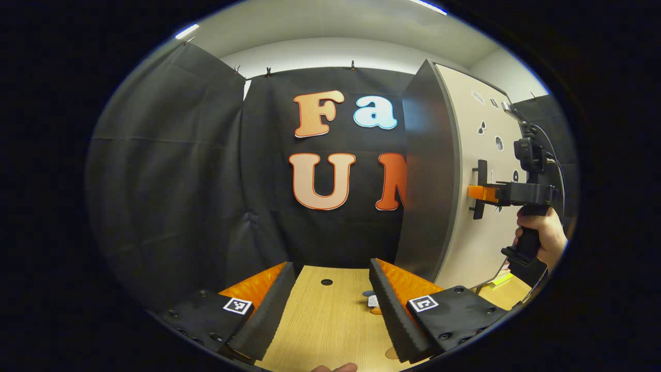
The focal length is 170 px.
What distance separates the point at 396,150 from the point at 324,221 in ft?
1.804

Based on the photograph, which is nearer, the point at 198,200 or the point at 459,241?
the point at 459,241

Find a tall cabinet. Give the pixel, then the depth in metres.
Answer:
(428,180), 0.428 metres

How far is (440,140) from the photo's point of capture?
1.123ft

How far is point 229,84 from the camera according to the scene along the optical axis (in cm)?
63.8

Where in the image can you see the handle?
(481, 175)

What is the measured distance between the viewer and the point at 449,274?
0.991 feet

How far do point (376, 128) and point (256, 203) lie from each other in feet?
2.506

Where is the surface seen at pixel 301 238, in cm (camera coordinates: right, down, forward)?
(-15.1, 31.3, 84.9)

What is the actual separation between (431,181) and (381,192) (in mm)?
360

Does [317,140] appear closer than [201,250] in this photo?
No

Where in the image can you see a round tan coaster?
(391, 354)

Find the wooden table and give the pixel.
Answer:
(330,321)

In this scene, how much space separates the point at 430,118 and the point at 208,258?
39.96 inches

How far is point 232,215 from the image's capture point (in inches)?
27.32

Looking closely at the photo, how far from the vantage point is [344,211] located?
799 mm

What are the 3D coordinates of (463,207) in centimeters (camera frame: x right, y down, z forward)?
(30.8, 5.3, 28.5)

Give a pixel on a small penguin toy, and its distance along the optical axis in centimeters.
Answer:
[373, 301], 43.0 centimeters

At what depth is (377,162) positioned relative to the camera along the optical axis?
769 millimetres

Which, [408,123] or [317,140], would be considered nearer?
[408,123]

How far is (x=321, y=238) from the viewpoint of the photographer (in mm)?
828

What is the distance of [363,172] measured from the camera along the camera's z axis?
779 mm
